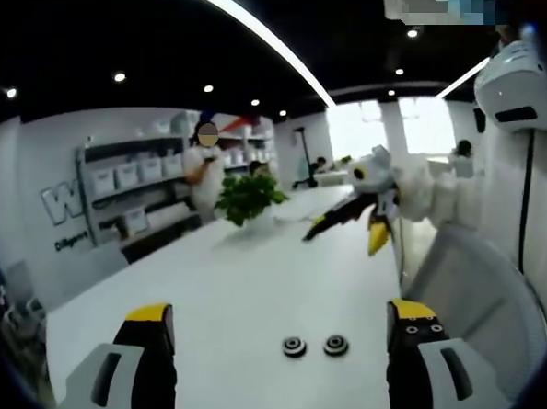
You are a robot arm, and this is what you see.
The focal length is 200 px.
1. I need to know if the surface at 352,143 is closer than 790 cm to the camera.
yes
2. Which lies at a shorter distance from the camera: the surface at 279,364 or the surface at 295,161?
the surface at 279,364
3. How far off is the surface at 387,126 from whoever took this picture? No need to be exact.
around 418 cm
4. Estimate the distance between the camera and the surface at 403,127. No need to be exact.
around 397 cm
